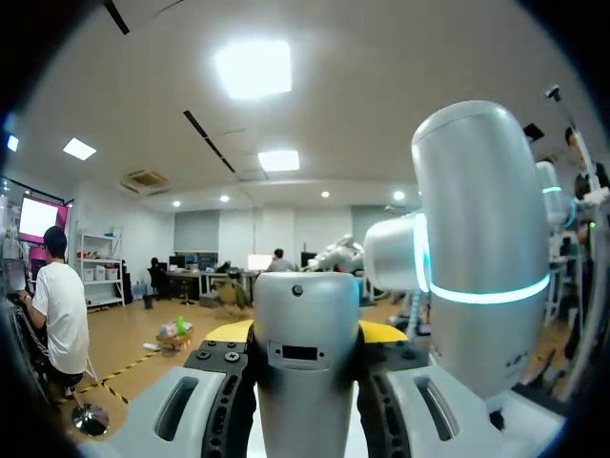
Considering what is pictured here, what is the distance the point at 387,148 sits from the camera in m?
2.680

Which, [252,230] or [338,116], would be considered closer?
[338,116]

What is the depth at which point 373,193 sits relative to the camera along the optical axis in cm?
442.1

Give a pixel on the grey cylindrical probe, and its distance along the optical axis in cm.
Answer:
[306,316], 7.3 cm

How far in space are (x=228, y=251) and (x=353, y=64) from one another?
182.07 inches

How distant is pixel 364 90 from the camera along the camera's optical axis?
5.150 ft

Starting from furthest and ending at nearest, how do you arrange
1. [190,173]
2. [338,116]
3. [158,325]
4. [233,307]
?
[233,307] → [190,173] → [158,325] → [338,116]

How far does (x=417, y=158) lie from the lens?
0.372 feet

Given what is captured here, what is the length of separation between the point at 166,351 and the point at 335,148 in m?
3.498

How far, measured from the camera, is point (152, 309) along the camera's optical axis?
2960 millimetres

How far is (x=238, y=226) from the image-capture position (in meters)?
4.821

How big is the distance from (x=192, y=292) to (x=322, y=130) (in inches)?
179.84

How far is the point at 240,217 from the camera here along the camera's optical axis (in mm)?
4852

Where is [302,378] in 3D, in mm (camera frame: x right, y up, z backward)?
(-3, -58, -68)

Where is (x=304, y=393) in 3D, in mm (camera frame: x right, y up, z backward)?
(-2, -66, -66)

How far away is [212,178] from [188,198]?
1.232 m

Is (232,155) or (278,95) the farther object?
(232,155)

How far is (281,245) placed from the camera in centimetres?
482.9
